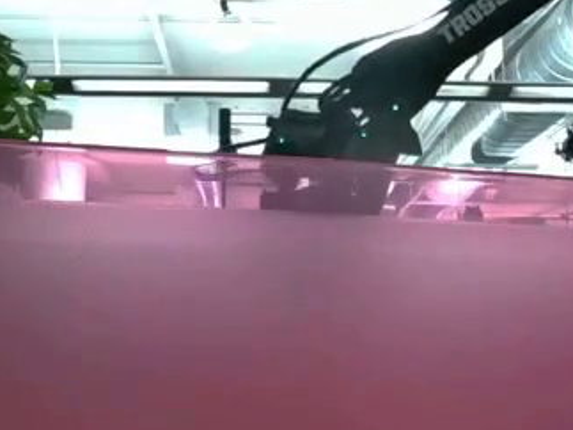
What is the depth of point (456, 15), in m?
0.523
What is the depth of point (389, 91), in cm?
53.5
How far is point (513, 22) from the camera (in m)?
0.527
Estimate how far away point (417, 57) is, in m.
0.528
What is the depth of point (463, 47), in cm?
52.9
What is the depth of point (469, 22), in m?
0.517
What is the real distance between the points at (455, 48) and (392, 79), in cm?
6.0
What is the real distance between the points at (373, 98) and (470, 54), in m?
0.100
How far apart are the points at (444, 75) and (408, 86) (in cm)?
4.7
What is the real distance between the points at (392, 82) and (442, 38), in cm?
5.8
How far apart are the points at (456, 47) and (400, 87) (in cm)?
6.1
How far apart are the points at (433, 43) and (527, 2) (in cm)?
8.3
